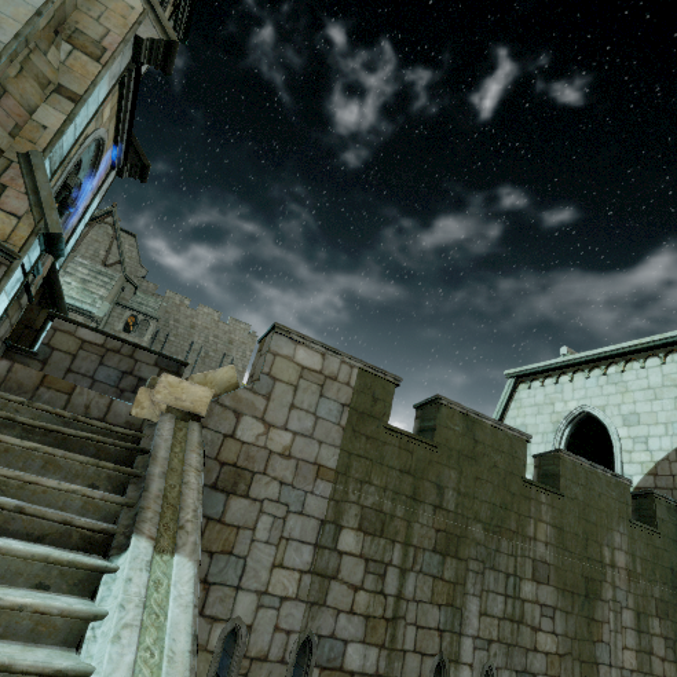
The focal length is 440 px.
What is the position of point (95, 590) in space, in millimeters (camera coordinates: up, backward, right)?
(-1858, -3271, -1796)

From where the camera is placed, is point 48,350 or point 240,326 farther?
point 240,326

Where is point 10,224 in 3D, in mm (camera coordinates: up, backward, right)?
(1664, -6310, -4808)

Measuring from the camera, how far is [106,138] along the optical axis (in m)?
9.64

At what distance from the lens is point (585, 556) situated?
8565mm

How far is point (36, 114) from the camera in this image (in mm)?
6855

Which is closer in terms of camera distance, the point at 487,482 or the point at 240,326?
the point at 487,482

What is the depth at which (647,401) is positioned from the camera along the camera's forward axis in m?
12.3

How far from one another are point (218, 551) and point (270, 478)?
1.05 m

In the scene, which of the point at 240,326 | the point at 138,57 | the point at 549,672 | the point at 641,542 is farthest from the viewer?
the point at 240,326

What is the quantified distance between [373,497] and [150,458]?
3.43 meters

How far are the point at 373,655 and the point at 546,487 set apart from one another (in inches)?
177

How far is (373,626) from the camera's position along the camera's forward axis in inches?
242

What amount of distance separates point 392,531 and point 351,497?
864 millimetres

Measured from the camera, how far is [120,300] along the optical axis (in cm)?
3676

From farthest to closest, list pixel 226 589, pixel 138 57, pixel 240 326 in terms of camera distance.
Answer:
pixel 240 326
pixel 138 57
pixel 226 589

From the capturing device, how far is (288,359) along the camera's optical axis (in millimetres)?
6531

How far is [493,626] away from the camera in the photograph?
23.4 feet

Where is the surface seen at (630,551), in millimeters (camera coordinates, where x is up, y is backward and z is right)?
(-4352, -9275, 5985)

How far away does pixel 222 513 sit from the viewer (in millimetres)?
5553

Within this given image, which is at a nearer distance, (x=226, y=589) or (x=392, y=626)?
(x=226, y=589)

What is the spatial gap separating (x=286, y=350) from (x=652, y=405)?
1095 cm

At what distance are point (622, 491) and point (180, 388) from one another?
30.9ft
